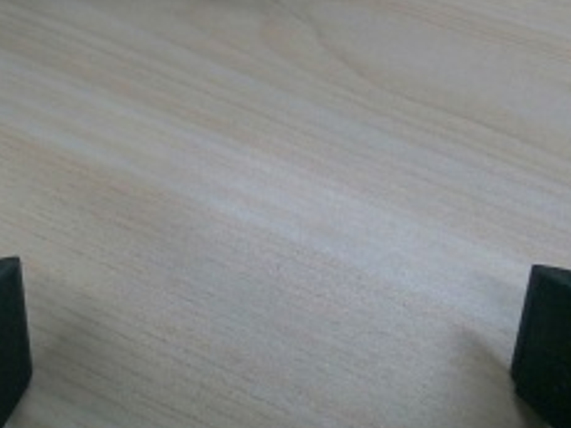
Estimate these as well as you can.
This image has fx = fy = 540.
Query: Distance between point (40, 367) and point (233, 53) please
I need it in meters. No need to be exact.
Result: 0.06
Query: depth from camera for point (189, 330)
I need it in meters. No need to be exact.
Result: 0.07
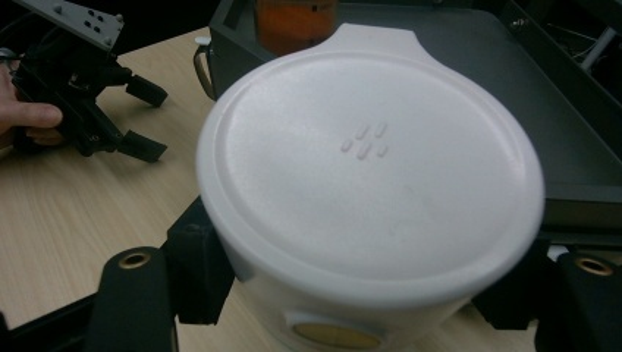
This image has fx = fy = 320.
Query: Distance between point (96, 44) and point (109, 21) please
I need it in meters. No need to be exact.
Result: 0.03
Query: depth from camera for point (56, 135)
I need it in meters. No need to be exact.
Result: 0.29
